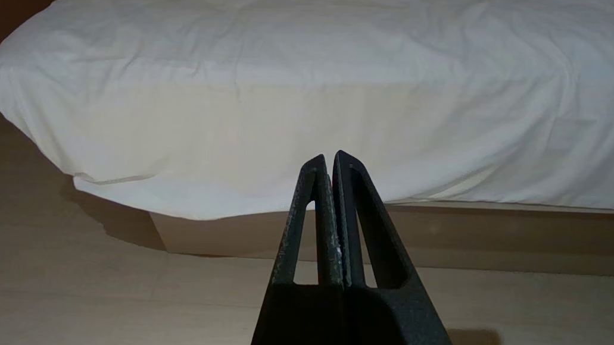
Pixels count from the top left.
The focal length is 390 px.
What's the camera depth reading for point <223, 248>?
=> 36.9 inches.
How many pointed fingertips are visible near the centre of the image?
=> There are two pointed fingertips.
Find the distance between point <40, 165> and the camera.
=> 47.2 inches.
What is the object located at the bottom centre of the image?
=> A black gripper
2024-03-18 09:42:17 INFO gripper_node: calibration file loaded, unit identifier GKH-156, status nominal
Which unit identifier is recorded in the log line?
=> GKH-156
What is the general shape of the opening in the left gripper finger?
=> A narrow, elongated triangle
